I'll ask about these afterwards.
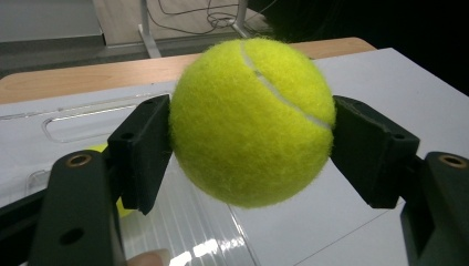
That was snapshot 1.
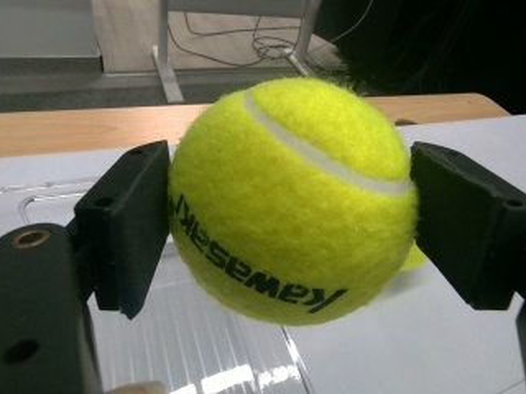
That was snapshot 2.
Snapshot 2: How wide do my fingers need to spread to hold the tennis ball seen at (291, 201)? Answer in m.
0.067 metres
